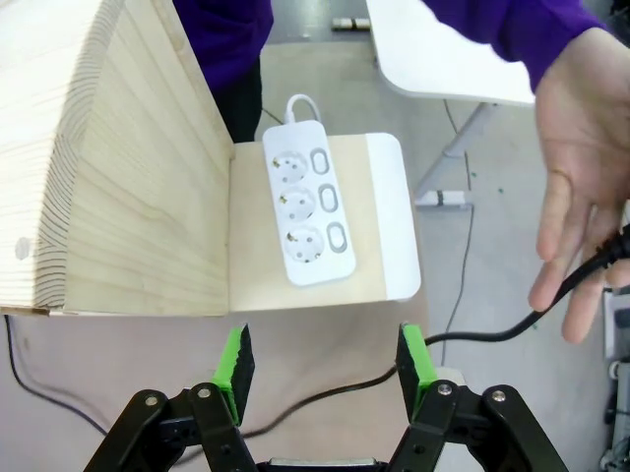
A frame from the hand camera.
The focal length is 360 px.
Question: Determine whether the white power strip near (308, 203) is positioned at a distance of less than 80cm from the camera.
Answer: Yep.

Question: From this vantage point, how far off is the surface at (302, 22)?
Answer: Approximately 163cm.

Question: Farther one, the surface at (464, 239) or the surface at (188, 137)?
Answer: The surface at (464, 239).

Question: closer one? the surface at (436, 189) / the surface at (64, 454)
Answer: The surface at (64, 454).

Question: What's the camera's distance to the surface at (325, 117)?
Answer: Approximately 150cm.

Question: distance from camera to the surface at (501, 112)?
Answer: Approximately 152cm.

